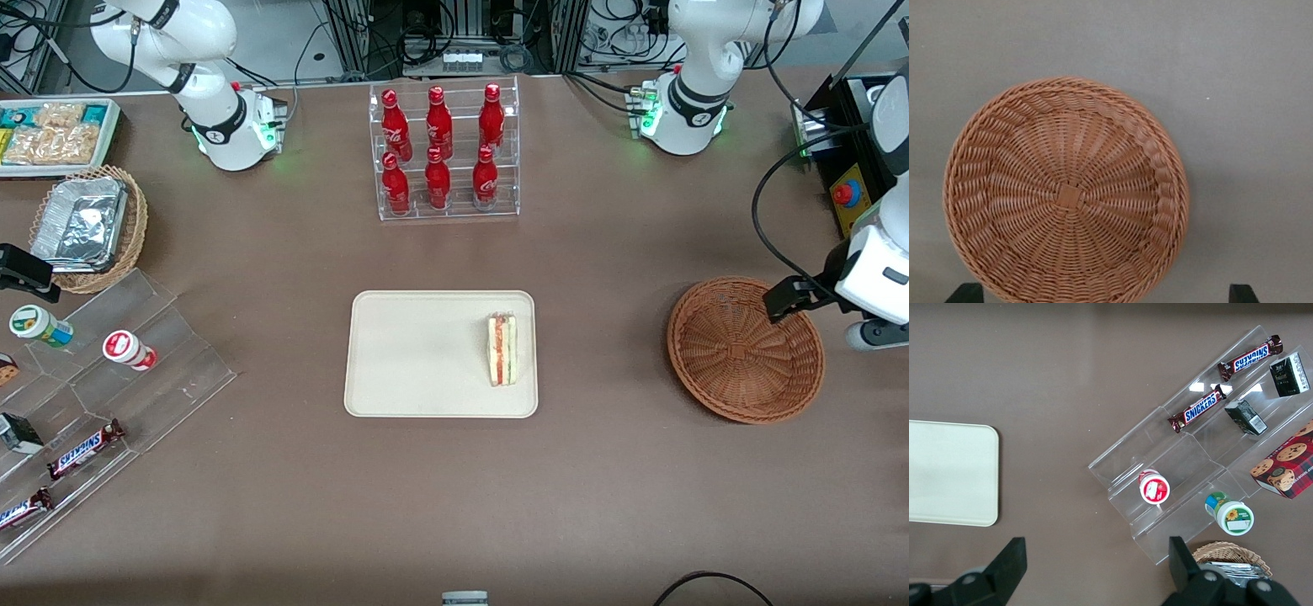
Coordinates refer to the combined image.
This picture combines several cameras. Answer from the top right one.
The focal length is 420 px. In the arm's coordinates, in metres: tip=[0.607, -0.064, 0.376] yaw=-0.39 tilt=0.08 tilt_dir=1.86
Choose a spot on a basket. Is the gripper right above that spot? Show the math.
Basket: at (1065, 198)
Spot straight below the gripper: (1143, 168)
Offset right in the picture ≈ -0.100 m
Offset up in the picture ≈ -0.037 m
Picture right, in the arm's axes = (cos(yaw), sin(yaw)) = (cos(-0.39), sin(-0.39)) = (0.925, -0.380)
Picture up, in the arm's axes = (-sin(yaw), cos(yaw)) = (0.380, 0.925)
Move = offset right × picture right + offset up × picture up = -0.100 × (0.925, -0.380) + (-0.037) × (0.380, 0.925) = (-0.107, 0.004) m
Goal = tip + move = (0.607, -0.064) + (-0.107, 0.004) = (0.500, -0.060) m
Length of the move = √((-0.107)² + 0.004²) = 0.107 m
Lined up (within 0.02 m)? 0.107 ≥ 0.02, so no
